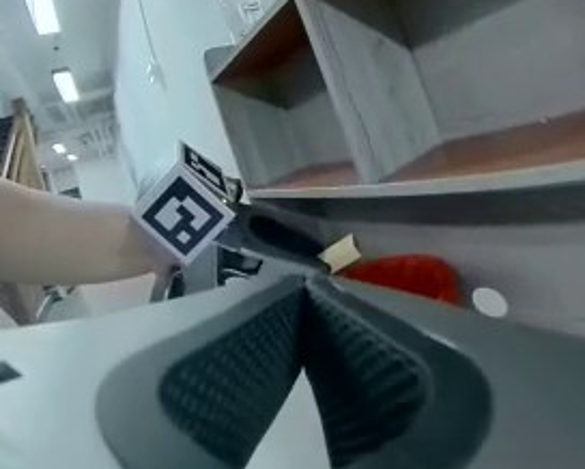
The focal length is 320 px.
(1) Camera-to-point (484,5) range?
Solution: 22.9 cm
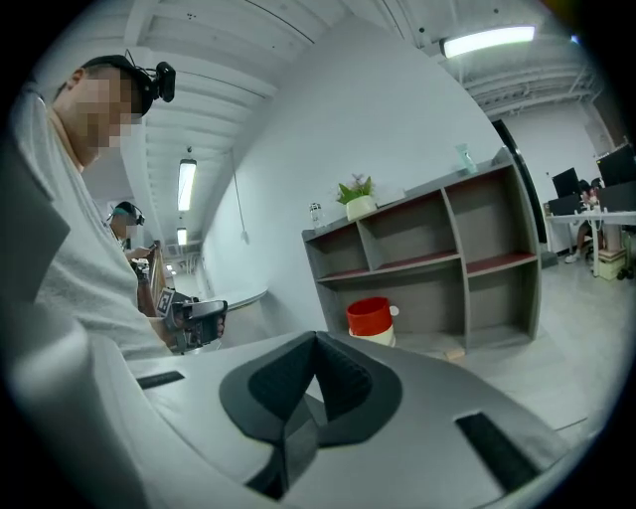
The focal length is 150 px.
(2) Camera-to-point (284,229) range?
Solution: 109.7 cm
